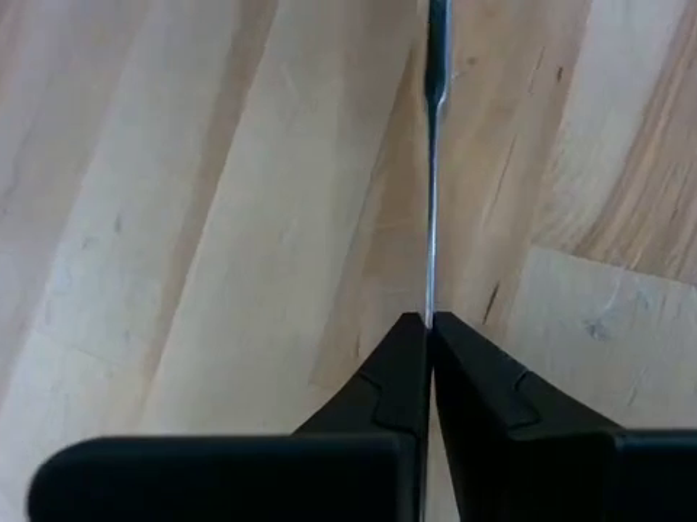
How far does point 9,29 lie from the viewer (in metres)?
0.14

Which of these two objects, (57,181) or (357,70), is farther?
(57,181)

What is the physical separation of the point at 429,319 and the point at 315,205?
3.5 centimetres

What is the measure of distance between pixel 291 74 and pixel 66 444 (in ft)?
0.34

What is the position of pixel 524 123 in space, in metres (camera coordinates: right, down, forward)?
(0.037, -0.029, 0.095)

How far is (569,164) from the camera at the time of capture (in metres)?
0.09

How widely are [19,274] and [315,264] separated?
80 millimetres

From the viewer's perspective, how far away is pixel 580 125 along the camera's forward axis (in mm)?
92

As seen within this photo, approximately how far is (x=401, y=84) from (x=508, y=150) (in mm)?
27

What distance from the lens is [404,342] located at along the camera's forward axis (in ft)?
0.29

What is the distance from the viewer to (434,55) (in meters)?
0.10

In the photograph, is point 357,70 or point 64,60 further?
point 64,60

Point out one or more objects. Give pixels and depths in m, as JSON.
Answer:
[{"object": "thin metal blade", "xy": [431, 218], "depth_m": 0.096}]

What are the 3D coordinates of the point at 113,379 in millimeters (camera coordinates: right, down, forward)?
(-55, 28, 116)

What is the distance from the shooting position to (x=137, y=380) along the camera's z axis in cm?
11.5

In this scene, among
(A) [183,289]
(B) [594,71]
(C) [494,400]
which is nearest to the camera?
(C) [494,400]

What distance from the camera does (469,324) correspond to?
0.303ft

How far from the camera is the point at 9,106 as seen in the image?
135mm
